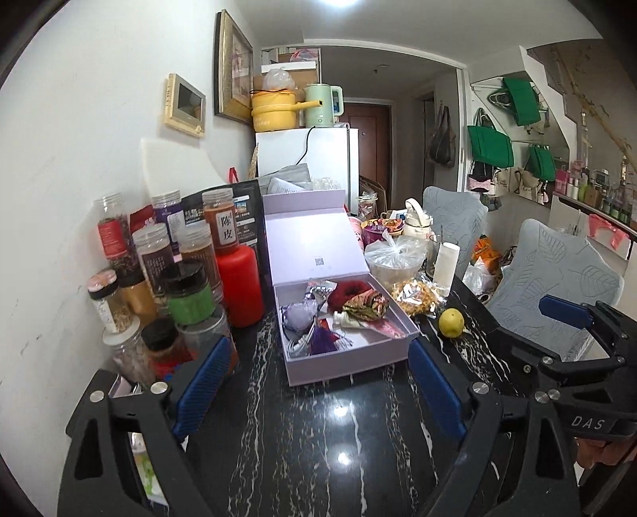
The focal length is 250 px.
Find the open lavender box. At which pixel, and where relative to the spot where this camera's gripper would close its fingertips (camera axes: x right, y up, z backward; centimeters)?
[342, 330], offset (5.1, -8.4, -33.2)

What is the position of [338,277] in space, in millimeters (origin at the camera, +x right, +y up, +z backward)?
(47, -19, -543)

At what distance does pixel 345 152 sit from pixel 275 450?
119.7cm

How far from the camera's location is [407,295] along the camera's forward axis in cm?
49.1

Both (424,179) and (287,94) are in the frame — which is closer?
(287,94)

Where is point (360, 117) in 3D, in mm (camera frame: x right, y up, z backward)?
(707, 2488, -3411)

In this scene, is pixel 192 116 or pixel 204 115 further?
pixel 204 115

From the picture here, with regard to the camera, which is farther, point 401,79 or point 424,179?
point 424,179

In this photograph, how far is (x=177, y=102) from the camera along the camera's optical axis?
1.440ft

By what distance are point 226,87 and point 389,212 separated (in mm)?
834

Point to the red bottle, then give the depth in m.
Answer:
(241, 286), 0.443 m

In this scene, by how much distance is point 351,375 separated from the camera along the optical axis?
368 millimetres

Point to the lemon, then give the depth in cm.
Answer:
(451, 322), 40.0 cm

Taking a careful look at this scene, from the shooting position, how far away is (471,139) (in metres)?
1.486

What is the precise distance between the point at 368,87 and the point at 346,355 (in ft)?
11.500

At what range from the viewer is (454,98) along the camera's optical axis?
1.521 metres

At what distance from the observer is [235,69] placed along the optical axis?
76.1 centimetres

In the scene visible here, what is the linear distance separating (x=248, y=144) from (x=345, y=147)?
1.719 ft

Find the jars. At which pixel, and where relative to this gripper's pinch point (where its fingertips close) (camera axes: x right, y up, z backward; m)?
(187,294), offset (-0.173, 0.000, -0.165)

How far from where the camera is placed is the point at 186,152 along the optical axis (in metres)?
0.564

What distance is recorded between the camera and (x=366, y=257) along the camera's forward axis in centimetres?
57.0

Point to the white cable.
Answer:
(297,344)

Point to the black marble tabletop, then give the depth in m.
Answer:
(319,430), 0.279 m
